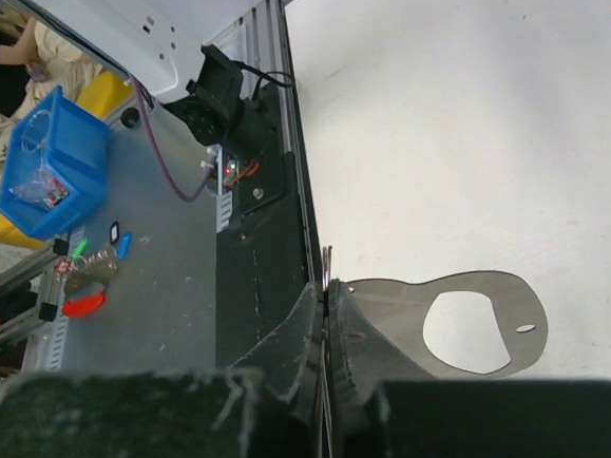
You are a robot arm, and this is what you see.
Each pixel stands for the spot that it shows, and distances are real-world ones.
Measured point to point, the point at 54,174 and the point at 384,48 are 56.1 centimetres apart.
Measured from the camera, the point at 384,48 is 54.6 centimetres away.
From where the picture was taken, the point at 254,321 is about 49.7 centimetres away.
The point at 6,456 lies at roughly 3.1 centimetres from the camera.
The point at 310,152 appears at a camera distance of 55.2 centimetres.
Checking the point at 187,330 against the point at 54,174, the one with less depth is the point at 187,330.
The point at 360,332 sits 9.7 centimetres from the camera.
